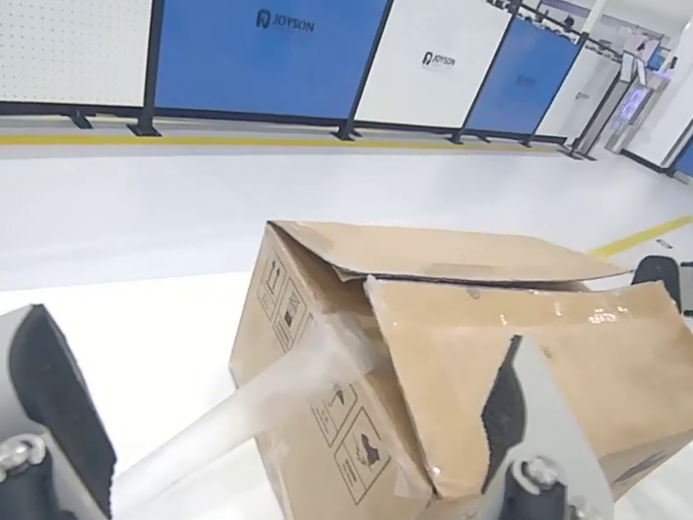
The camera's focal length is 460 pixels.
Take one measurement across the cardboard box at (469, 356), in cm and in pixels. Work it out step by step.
Physical size ≈ 35.1 cm
Endpoints: (256, 438), (658, 285)
Size in pixels = √((658 - 256)² + (438 - 285)²) = 430 px
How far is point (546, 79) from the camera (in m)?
4.059
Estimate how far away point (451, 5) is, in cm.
295.5
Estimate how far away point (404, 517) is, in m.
0.222
